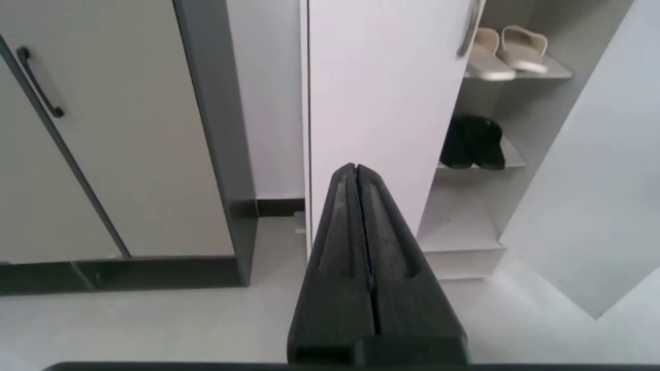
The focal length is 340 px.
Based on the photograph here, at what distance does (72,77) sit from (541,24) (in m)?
1.002

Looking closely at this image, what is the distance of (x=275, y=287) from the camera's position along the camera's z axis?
1.072m

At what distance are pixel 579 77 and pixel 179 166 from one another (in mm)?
857

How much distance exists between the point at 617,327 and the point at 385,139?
96.0cm

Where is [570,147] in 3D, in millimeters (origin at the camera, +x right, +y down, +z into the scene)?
(534, -93, 744)

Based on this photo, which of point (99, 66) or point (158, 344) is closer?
point (99, 66)

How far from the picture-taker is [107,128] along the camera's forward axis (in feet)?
2.153

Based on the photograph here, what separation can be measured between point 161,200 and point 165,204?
0.014 m

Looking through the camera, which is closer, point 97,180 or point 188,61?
point 188,61

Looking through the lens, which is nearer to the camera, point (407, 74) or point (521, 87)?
point (407, 74)

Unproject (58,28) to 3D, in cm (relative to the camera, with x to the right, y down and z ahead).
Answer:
(-42.4, -25.5, 53.4)

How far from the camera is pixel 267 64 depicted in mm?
918

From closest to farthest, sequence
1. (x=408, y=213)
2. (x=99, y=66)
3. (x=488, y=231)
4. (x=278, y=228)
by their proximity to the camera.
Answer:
(x=99, y=66) < (x=408, y=213) < (x=488, y=231) < (x=278, y=228)

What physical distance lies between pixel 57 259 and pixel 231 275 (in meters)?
0.455

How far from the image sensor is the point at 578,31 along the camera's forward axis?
704 mm

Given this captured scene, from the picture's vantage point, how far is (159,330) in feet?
3.167

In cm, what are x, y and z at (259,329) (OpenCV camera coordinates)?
(-19.7, 39.9, 97.7)

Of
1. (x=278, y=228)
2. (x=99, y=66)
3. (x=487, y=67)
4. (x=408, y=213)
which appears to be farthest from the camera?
(x=278, y=228)

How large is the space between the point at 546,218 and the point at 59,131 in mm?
1095

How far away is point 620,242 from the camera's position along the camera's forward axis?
71.6cm

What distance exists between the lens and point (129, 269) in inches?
39.20

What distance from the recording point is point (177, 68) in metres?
0.583

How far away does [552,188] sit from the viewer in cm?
80.9
